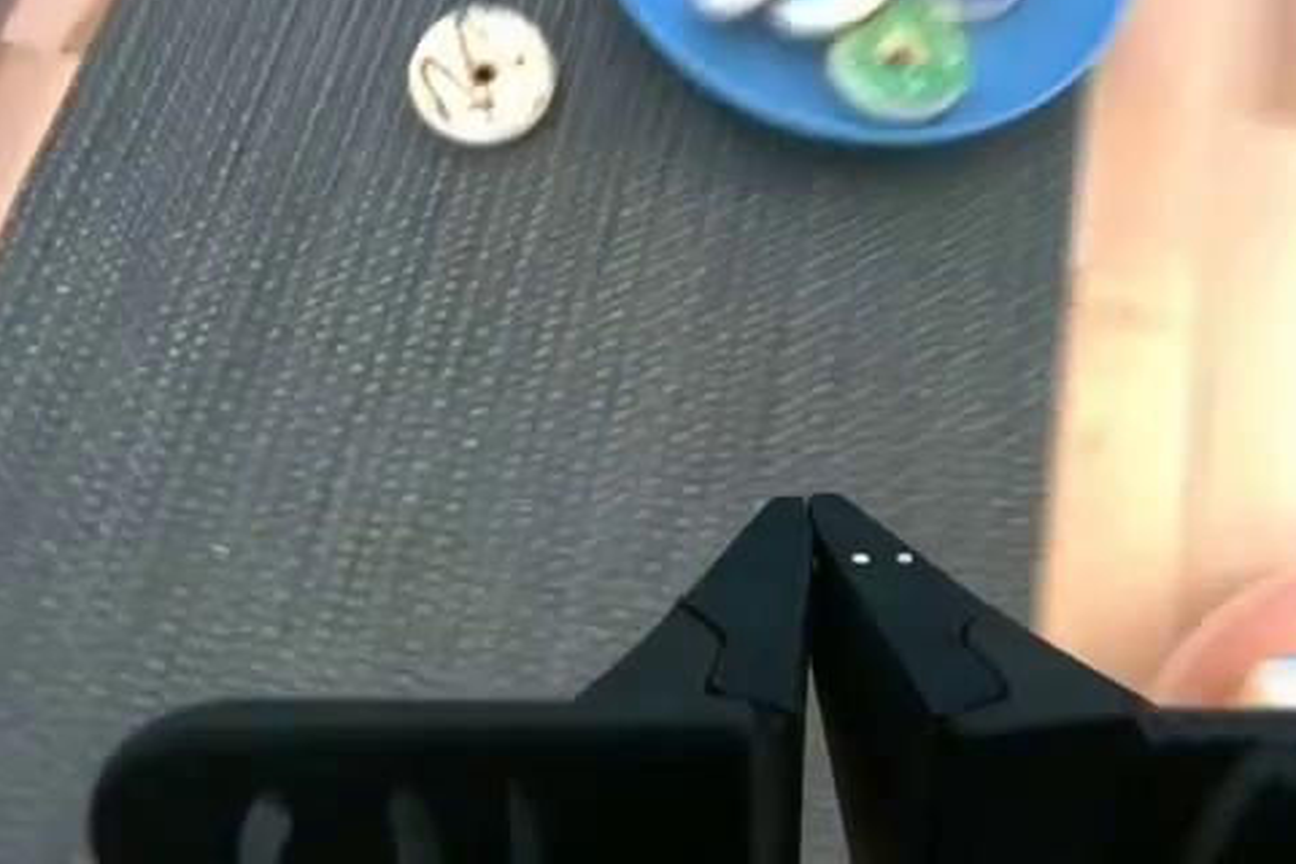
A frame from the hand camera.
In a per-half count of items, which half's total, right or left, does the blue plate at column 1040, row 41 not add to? left
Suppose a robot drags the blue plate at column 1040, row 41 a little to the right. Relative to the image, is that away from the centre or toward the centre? away from the centre
